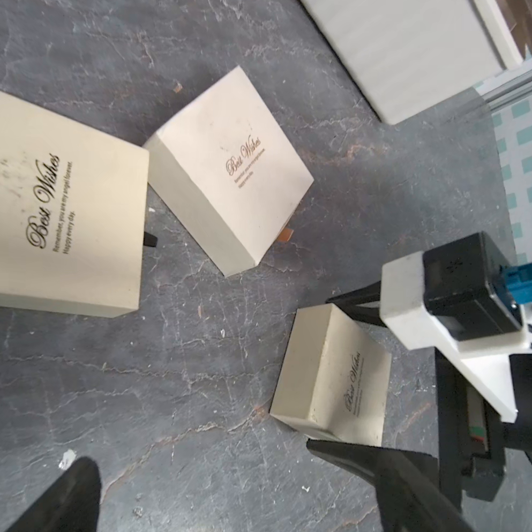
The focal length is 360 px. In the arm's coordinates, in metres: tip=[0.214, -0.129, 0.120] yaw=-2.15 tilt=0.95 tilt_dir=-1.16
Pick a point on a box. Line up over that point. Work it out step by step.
Box: at (36, 220)
Spot straight below the gripper: (101, 433)
Error right in the image: about -0.046 m
Error up in the image: about 0.083 m
Image right, in the arm's axes = (cos(yaw), sin(yaw)) = (cos(-2.15), sin(-2.15)) = (-0.547, -0.837)
Image up, in the arm's axes = (-sin(yaw), cos(yaw)) = (0.837, -0.547)
Move = error right * image right + error up * image up = -0.046 * (-0.547, -0.837) + 0.083 * (0.837, -0.547) = (0.095, -0.007) m
Target = tip + move = (0.214, -0.129) + (0.095, -0.007) = (0.309, -0.136) m
Distance to move = sqrt(0.095^2 + (-0.007)^2) = 0.095 m
Lined up before the move (within 0.02 m)? 0.095 >= 0.02, so no
